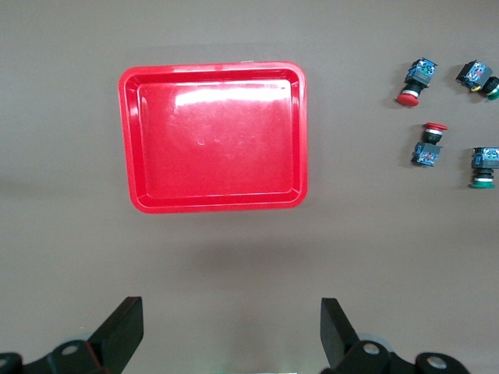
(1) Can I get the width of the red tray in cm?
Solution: 32.7 cm.
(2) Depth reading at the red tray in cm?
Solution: 56.6 cm.
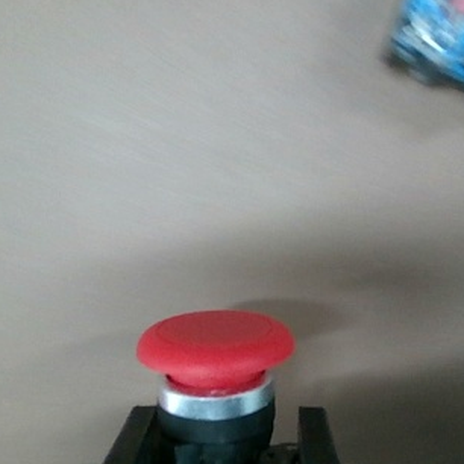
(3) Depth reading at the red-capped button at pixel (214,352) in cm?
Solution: 13.4 cm.
